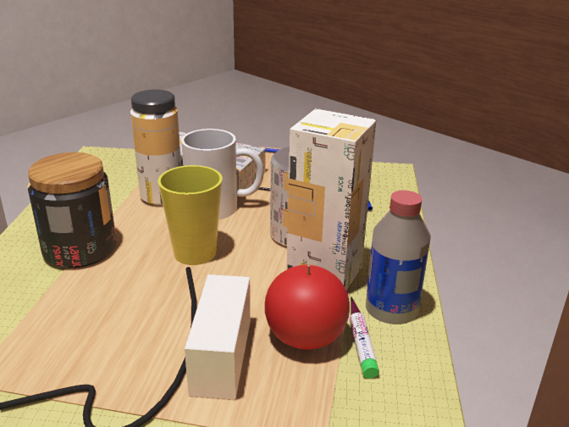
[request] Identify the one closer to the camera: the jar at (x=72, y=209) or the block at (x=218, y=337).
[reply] the block
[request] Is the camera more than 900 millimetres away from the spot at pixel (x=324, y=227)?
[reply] no
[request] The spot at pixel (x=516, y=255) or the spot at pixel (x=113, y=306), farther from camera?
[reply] the spot at pixel (x=516, y=255)
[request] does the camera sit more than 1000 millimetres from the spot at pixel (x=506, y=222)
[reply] yes
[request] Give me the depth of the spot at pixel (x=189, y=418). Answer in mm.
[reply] roughly 531 millimetres
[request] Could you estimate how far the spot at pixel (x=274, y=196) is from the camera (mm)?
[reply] roughly 744 millimetres
